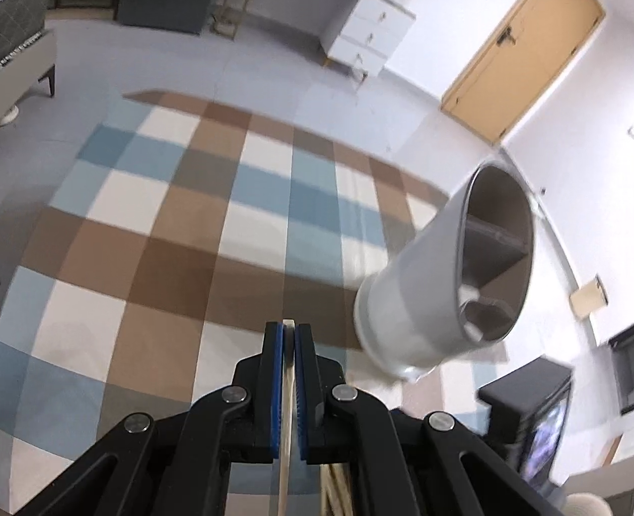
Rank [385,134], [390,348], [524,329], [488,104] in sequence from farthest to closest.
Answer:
[488,104] → [385,134] → [524,329] → [390,348]

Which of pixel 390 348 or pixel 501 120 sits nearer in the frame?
pixel 390 348

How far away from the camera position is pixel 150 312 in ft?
0.66

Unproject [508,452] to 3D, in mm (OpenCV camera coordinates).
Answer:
(91, 88, 102)

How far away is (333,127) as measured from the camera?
118.5cm

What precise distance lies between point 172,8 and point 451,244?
1.65m

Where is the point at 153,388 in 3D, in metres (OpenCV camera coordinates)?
(-0.109, 0.089, 0.175)

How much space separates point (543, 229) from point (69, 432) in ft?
9.51

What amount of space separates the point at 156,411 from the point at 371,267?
250mm

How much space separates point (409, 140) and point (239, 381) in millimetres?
1632

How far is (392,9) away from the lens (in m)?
1.22

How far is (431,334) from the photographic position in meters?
0.21

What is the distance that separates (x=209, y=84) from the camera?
983 mm

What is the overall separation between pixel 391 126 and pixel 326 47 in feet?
2.03

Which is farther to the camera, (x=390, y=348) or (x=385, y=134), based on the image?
(x=385, y=134)

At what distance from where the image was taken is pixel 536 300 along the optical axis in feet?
4.39

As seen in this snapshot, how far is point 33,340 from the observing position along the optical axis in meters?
0.14

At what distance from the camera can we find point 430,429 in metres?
0.07

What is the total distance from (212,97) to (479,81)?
7.423ft

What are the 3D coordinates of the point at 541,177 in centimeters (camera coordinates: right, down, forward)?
(207.5, -71.7, 223.2)

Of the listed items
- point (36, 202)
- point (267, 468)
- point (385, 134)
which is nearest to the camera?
point (267, 468)

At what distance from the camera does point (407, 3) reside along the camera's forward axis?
1.19 m

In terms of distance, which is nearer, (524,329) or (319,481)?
(319,481)
